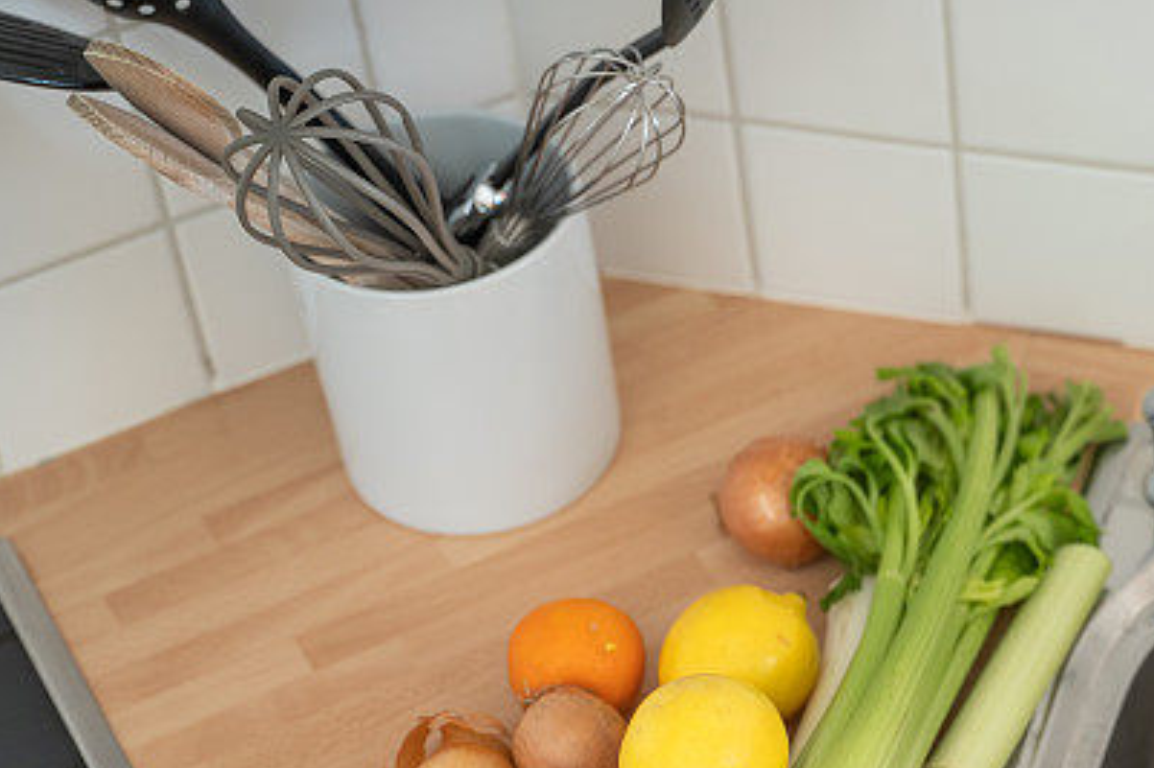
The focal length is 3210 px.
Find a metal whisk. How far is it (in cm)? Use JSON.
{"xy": [343, 185], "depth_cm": 128.4}
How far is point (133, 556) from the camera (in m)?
1.40
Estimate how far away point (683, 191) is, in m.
1.52
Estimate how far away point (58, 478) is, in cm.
143.6
